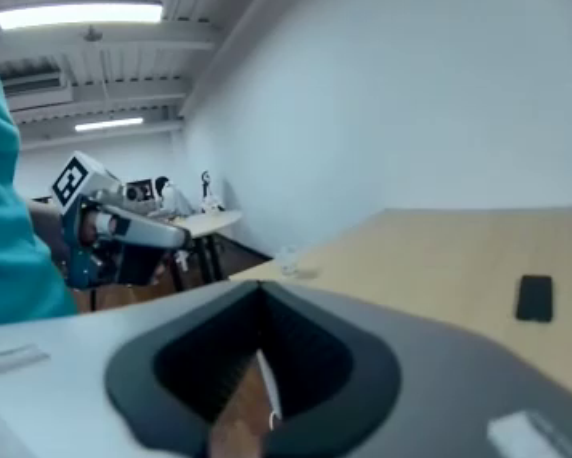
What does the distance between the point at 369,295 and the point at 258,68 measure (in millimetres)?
2048

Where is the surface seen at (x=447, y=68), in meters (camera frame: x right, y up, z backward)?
(0.734, 0.649, -0.810)

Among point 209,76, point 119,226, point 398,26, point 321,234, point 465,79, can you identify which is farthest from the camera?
point 209,76

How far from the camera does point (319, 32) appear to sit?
3.999 feet

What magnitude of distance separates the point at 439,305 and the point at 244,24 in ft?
7.987

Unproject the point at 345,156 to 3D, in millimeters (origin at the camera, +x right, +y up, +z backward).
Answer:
(387, 453, -1486)

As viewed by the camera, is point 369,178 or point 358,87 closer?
point 358,87

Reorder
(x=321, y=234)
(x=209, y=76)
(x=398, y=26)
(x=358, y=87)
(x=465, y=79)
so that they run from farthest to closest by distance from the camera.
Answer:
1. (x=209, y=76)
2. (x=321, y=234)
3. (x=358, y=87)
4. (x=398, y=26)
5. (x=465, y=79)

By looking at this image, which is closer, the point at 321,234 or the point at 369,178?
the point at 369,178

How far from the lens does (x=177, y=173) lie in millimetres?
4657

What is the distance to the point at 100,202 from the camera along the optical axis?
22.6 cm

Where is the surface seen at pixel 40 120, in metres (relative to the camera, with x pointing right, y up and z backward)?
(-4.579, 1.753, -2.874)

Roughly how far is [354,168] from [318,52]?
80.8cm

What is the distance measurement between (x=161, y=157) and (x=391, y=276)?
4.981 m

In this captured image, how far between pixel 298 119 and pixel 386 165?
780mm

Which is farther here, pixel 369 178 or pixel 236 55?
pixel 236 55

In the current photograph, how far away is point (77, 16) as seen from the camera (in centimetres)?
77.7

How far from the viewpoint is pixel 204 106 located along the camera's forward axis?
307.2 cm

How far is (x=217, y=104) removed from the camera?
2.713 meters

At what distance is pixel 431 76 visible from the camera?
0.880 metres

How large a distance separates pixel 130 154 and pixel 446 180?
16.614ft

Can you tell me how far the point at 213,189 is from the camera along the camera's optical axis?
374.2 cm

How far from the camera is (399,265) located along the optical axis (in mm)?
699
